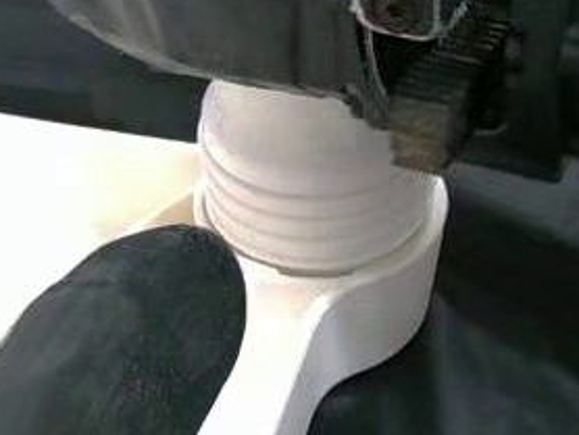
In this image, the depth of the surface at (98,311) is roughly 7.5 cm.
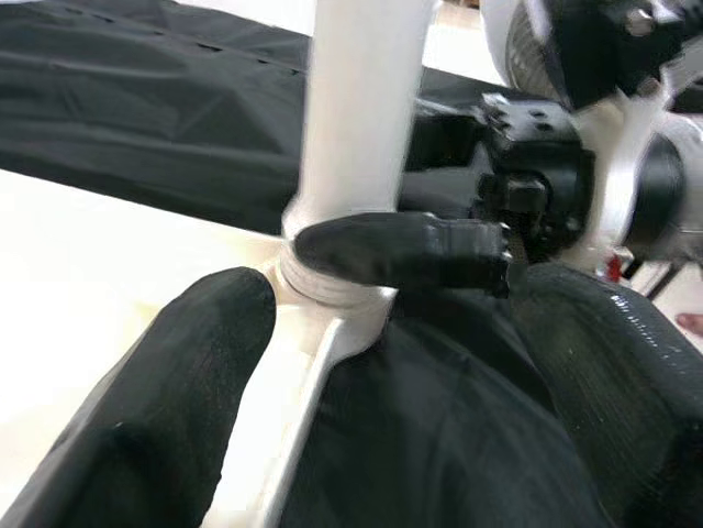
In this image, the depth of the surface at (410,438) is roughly 15.4 cm.
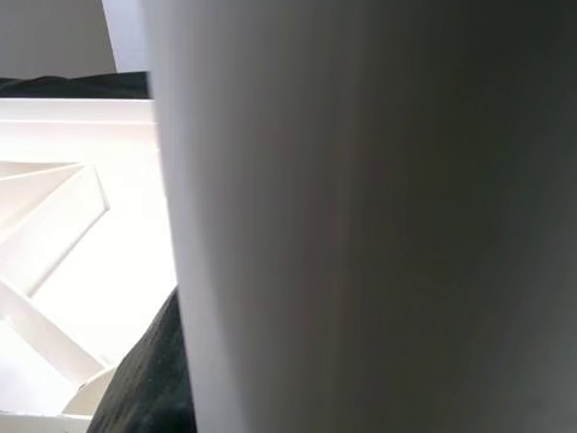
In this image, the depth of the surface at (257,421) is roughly 6.4 cm.
